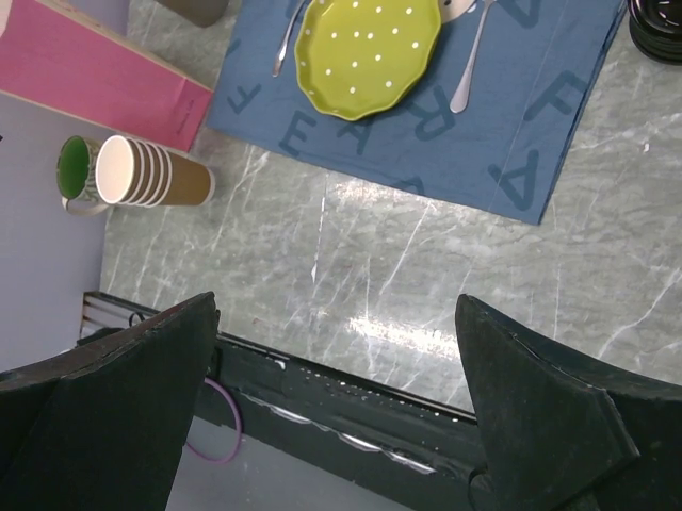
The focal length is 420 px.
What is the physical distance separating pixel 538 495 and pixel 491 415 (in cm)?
2.8

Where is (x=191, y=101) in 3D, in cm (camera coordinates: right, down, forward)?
(-24.1, -23.2, 63.5)

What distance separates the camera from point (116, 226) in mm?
785

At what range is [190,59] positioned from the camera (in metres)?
0.684

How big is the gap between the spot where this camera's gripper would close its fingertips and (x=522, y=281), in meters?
0.321

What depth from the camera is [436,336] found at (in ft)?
1.510

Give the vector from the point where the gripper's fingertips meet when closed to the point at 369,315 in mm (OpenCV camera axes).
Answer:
(30, 56, 355)

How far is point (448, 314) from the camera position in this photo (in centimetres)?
45.5

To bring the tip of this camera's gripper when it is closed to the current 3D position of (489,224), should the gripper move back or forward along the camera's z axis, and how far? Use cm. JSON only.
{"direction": "forward", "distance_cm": 28.5}

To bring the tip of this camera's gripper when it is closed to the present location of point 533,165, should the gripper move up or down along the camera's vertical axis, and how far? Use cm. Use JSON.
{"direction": "up", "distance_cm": 10.5}

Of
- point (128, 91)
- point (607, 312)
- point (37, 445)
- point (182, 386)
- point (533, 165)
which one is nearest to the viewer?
point (37, 445)

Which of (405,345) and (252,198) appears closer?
(405,345)

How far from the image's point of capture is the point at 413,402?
1.547ft

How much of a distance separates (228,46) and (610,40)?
50.1cm

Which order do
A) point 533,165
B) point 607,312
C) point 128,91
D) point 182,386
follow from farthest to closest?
1. point 128,91
2. point 533,165
3. point 607,312
4. point 182,386

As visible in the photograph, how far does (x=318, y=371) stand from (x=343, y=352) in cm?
4.7

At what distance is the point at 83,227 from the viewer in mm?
806

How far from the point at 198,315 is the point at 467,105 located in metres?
0.400

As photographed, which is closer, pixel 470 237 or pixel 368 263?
pixel 470 237

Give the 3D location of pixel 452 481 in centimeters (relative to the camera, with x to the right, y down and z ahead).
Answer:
(11.0, 24.3, 44.2)

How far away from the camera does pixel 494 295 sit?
0.430 metres

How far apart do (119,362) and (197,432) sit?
64.1 cm

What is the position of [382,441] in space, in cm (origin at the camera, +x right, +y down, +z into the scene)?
(3.8, 21.9, 48.6)

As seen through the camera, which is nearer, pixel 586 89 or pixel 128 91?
pixel 586 89

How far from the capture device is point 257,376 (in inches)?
23.16

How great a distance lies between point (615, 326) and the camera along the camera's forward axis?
0.375 m
